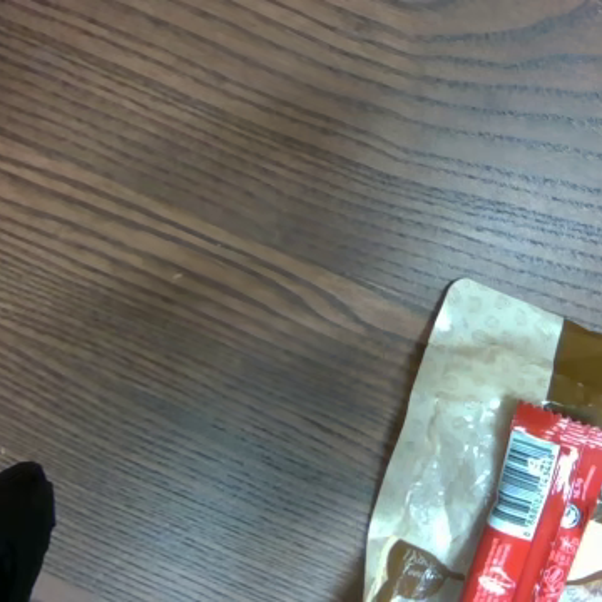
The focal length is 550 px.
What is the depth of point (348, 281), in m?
0.20
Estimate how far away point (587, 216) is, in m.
0.19
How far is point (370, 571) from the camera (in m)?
0.21
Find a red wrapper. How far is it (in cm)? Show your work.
Location: (561, 454)
Opposite edges: (495, 502), (581, 532)
Size in pixels = sqrt((581 - 495)^2 + (532 - 502)^2) = 91 px
True size ≈ 2.8 cm
Distance = focal length * true size / size in pixels = 550 * 2.8 / 91 = 16.9 cm
